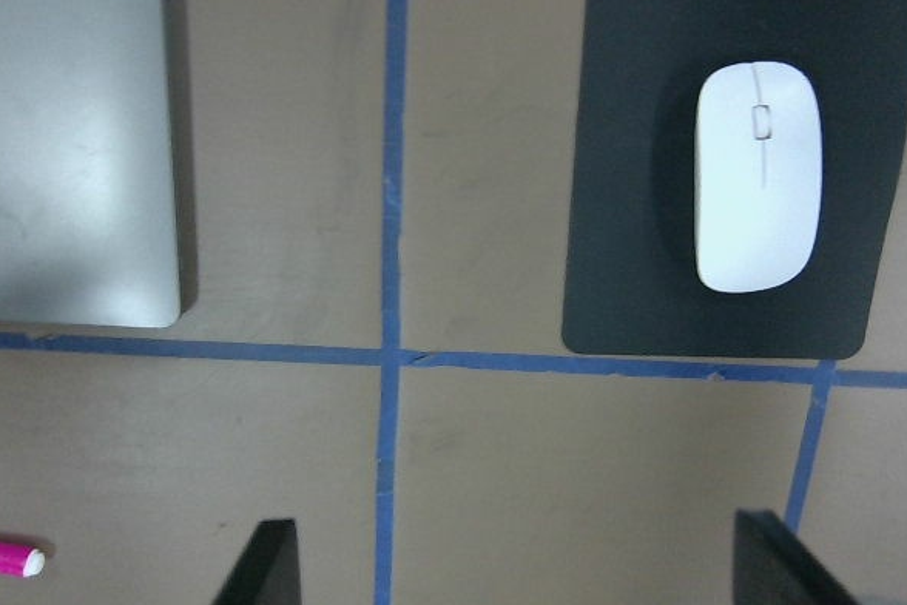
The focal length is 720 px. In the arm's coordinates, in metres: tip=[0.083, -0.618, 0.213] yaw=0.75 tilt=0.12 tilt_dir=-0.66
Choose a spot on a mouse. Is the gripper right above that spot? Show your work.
Mouse: pixel (758, 125)
Where the gripper would land: (473, 288)
Gap right in the picture ≈ 0.132 m
Gap up in the picture ≈ 0.080 m
Picture right, in the arm's axes = (cos(yaw), sin(yaw)) = (cos(0.75), sin(0.75)) = (0.732, 0.682)
Picture up, in the arm's axes = (-sin(yaw), cos(yaw)) = (-0.682, 0.732)
Move = gap right × picture right + gap up × picture up = 0.132 × (0.732, 0.682) + 0.080 × (-0.682, 0.732) = (0.042, 0.149) m
Target = tip + move = (0.083, -0.618) + (0.042, 0.149) = (0.125, -0.469) m
Length of the move = √(0.042² + 0.149²) = 0.155 m
Lined up (within 0.02 m)? 0.155 ≥ 0.02, so no
